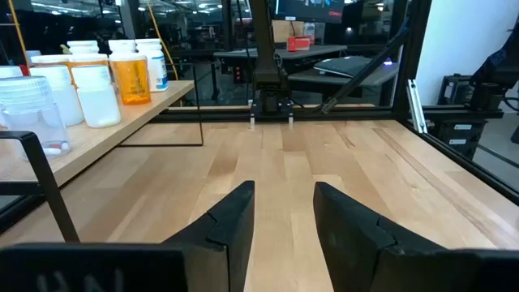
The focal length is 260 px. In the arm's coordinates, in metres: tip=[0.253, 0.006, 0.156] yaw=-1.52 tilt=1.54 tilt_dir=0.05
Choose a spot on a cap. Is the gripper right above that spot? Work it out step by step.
Cap: at (57, 73)
Where the gripper would land: below the picture
Gap right in the picture ≈ -0.219 m
Gap up in the picture ≈ 0.181 m
Picture right, in the arm's axes = (cos(yaw), sin(yaw)) = (cos(-1.52), sin(-1.52)) = (0.051, -0.999)
Picture up, in the arm's axes = (-sin(yaw), cos(yaw)) = (0.999, 0.051)
Move = gap right × picture right + gap up × picture up = -0.219 × (0.051, -0.999) + 0.181 × (0.999, 0.051) = (0.170, 0.228) m
Goal = tip + move = (0.253, 0.006) + (0.170, 0.228) = (0.423, 0.234) m
Distance to move = √(0.170² + 0.228²) = 0.284 m
Lined up (within 0.02 m)? 0.284 ≥ 0.02, so no
